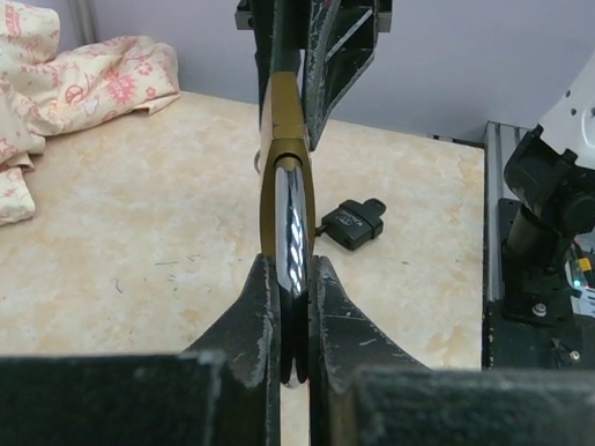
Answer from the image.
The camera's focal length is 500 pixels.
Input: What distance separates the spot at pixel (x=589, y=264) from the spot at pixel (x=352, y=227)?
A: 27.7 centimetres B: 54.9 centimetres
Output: A
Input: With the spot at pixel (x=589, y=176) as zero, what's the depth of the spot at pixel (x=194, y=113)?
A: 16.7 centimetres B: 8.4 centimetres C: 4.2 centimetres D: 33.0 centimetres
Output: D
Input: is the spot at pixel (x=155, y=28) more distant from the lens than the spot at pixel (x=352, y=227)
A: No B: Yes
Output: B
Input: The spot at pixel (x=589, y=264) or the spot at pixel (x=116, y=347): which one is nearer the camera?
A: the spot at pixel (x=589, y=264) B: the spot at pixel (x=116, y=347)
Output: B
